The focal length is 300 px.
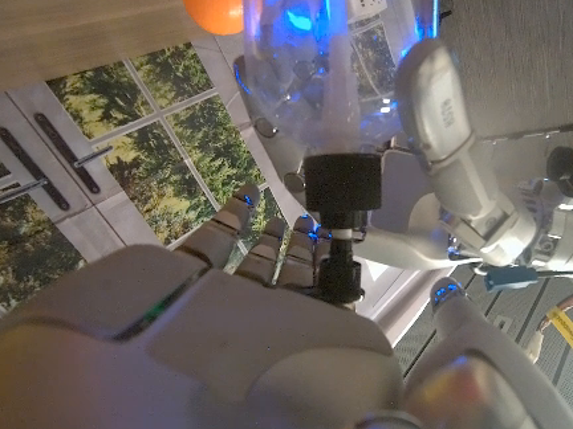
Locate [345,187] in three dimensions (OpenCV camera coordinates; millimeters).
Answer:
(21, -9, 102)

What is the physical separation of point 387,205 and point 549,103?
1758 millimetres

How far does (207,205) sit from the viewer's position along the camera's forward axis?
625mm

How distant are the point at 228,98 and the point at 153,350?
63.0 centimetres

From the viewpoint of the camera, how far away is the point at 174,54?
588mm

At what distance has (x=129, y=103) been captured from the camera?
0.560 meters

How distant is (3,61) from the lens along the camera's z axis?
409 millimetres

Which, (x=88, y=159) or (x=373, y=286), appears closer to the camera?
(x=88, y=159)

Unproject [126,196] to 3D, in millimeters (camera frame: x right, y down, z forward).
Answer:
(-262, -27, 565)

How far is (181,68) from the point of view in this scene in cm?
59.3

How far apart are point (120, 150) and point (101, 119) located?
0.048 metres

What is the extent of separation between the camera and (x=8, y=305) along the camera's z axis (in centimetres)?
51.1

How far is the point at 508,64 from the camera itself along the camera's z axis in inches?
50.53

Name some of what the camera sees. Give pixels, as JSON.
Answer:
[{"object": "bottle", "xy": [334, 39]}]

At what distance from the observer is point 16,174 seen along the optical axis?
504 mm

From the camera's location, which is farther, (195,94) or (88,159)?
(195,94)

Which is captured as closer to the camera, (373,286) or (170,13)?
(170,13)

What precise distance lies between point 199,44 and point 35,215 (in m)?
0.374
